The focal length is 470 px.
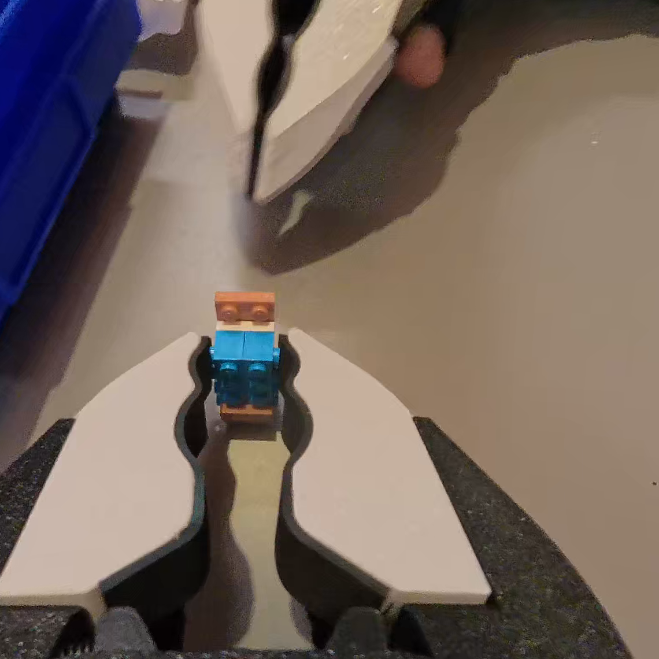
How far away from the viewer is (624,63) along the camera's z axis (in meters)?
0.251

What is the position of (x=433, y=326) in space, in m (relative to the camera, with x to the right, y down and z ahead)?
(0.034, 0.001, 0.179)

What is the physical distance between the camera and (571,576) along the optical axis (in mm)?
69

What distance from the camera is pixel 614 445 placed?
0.165 m

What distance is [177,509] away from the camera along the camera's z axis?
0.069 m

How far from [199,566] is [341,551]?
2.4cm

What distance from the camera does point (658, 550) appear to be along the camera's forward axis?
0.497 ft

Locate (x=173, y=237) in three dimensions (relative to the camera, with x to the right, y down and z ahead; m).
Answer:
(-0.066, -0.036, 0.186)

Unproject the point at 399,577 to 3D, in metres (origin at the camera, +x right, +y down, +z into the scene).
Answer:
(0.009, 0.035, 0.065)

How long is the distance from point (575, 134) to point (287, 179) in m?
0.140

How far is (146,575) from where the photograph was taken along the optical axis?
5.9 centimetres

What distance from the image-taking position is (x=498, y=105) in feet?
0.767

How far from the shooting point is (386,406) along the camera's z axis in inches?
3.94

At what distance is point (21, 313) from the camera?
0.163 meters
